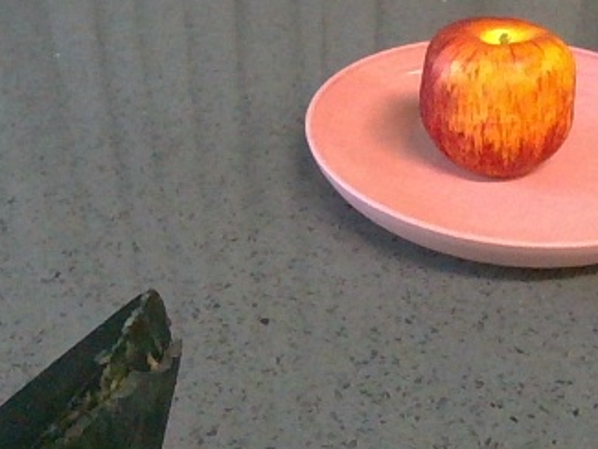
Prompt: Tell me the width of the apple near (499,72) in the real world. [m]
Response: Approximately 0.068 m.

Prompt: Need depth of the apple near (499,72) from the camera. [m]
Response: Approximately 0.305 m.

